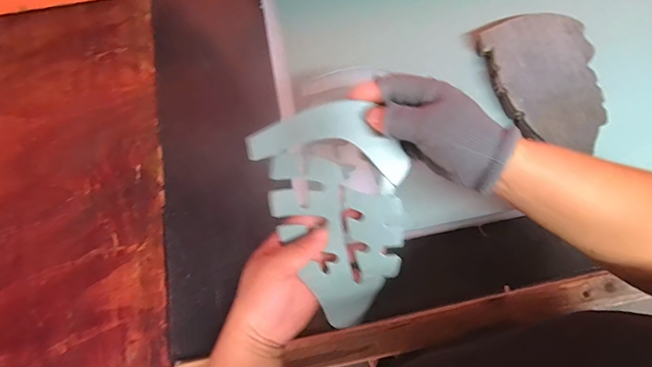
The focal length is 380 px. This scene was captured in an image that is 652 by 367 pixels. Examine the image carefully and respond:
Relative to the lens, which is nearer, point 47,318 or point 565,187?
point 565,187

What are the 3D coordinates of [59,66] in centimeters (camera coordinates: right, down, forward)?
(-36.1, -15.9, 54.0)

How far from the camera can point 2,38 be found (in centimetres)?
55.0

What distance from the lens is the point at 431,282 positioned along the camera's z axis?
61.6 centimetres

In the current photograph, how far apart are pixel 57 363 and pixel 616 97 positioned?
81.1cm

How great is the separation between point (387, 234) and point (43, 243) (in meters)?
0.407

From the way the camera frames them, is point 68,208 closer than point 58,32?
Yes

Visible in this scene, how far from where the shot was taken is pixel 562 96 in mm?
419

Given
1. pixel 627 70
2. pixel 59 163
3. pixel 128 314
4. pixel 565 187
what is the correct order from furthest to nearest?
pixel 627 70 > pixel 59 163 > pixel 128 314 > pixel 565 187

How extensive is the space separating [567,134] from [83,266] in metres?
0.565

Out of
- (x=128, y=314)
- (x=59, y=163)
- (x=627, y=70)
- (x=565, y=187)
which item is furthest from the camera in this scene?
(x=627, y=70)

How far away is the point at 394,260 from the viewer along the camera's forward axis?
12.88 inches

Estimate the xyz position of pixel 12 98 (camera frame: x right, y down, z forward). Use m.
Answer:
(-0.412, -0.111, 0.527)

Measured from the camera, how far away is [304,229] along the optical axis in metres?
0.316

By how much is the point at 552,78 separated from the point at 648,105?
0.238 meters

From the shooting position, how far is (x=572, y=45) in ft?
1.444

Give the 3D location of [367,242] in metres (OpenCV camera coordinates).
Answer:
(0.036, 0.050, 0.325)

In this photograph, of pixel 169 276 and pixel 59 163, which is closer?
pixel 169 276

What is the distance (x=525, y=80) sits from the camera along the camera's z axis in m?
0.429

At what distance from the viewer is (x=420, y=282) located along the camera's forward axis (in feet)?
2.043

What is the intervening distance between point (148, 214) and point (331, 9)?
1.435 ft

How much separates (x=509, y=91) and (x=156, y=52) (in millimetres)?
458

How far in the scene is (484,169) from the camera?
27.4 centimetres
